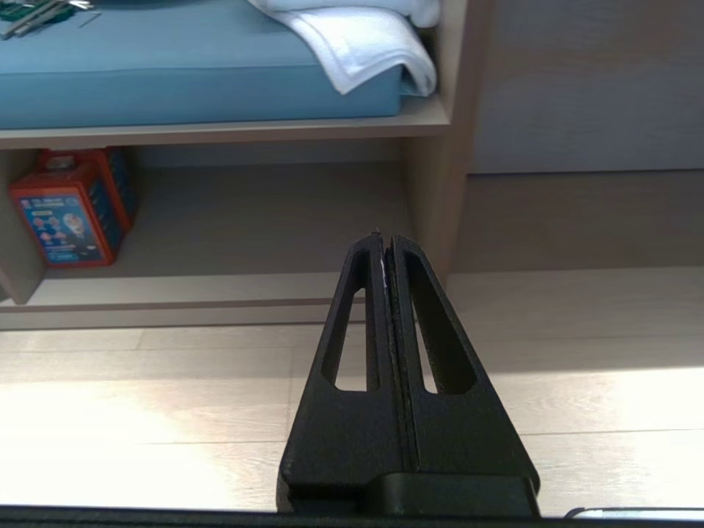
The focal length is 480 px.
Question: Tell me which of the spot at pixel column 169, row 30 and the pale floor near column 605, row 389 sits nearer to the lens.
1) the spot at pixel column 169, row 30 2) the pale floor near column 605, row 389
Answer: 1)

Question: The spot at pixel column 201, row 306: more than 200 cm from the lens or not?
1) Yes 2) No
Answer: 2)

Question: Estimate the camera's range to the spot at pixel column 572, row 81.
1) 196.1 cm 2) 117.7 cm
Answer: 2)

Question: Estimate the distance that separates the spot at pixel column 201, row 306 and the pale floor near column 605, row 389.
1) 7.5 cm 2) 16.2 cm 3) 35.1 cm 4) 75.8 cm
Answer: 4)

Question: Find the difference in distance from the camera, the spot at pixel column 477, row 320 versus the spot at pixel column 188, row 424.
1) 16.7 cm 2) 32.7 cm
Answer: 1)

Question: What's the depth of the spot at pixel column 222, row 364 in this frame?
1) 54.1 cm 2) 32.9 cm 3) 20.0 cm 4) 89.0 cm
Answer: 4)

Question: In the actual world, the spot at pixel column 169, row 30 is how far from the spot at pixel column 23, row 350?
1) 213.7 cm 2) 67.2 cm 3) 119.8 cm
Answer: 2)

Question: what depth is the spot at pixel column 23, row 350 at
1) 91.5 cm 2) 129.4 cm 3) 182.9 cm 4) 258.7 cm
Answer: 1)

